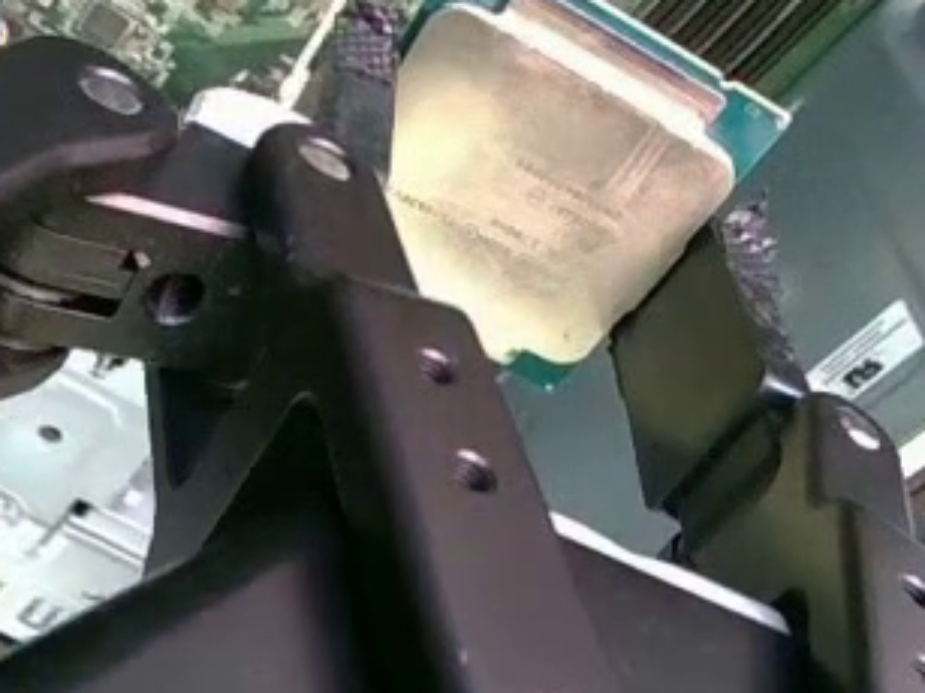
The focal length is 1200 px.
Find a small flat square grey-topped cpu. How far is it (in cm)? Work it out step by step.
Pixel: (558, 170)
Edges: (396, 72), (677, 260)
Span in pixels = sqrt((677 - 396)**2 + (260 - 72)**2) = 338 px
Real span ~ 4.2 cm
Distance from the camera = focal length * real span / span in pixels = 1200 * 4.2 / 338 = 14.9 cm
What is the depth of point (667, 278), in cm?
15.3
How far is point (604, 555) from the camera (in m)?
0.09
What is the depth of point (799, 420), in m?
0.12
